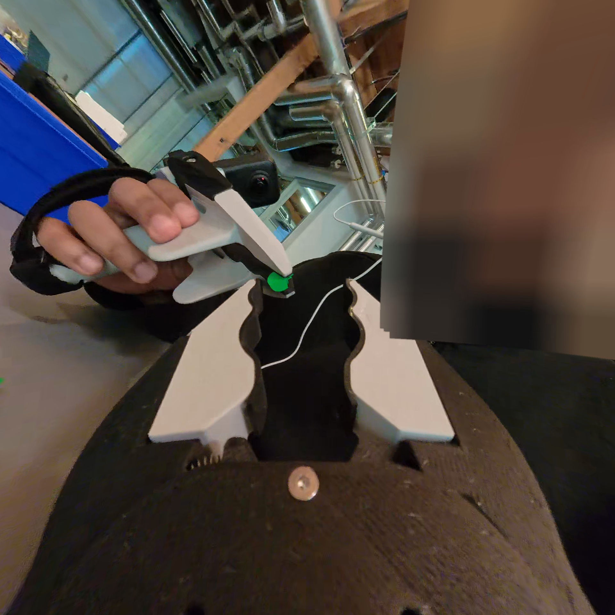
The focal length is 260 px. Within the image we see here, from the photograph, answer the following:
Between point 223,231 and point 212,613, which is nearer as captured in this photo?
point 212,613

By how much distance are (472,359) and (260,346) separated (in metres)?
0.220

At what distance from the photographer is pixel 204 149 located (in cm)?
242.5

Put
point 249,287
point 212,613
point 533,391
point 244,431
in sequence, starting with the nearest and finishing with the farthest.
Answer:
point 212,613 → point 244,431 → point 249,287 → point 533,391

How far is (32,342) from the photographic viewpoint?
0.170 metres

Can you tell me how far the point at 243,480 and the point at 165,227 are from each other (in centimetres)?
13.3

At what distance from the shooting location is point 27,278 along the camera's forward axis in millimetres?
151

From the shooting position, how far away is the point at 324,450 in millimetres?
212

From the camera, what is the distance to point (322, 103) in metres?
2.520

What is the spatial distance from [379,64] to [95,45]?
5048mm

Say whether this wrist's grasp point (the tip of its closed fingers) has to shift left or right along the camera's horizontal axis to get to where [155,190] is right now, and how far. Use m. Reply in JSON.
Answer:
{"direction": "left", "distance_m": 0.095}

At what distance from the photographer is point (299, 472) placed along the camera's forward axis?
0.052m

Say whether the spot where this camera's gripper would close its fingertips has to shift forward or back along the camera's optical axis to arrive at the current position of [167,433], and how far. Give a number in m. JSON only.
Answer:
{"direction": "back", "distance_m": 0.090}

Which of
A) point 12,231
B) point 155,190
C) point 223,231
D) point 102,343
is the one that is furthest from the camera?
point 12,231

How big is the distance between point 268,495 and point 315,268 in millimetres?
312

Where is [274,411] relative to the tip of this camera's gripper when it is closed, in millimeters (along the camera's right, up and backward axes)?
(-31, -113, -92)

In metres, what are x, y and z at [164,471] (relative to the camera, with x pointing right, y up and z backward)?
(-0.031, -0.035, -0.056)

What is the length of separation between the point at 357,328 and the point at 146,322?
28.4cm

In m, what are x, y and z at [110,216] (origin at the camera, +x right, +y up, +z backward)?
(-0.126, 0.058, -0.165)

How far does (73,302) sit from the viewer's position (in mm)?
238

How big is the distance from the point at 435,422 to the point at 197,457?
0.058 m

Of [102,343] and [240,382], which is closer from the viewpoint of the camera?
[240,382]

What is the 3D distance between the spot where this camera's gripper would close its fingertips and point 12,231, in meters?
0.318

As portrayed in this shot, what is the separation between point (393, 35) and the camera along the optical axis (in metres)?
2.504

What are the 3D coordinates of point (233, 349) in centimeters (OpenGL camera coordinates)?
(-2.5, -1.4, -8.7)

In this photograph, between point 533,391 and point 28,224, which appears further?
point 533,391

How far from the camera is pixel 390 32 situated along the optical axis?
2.494 metres
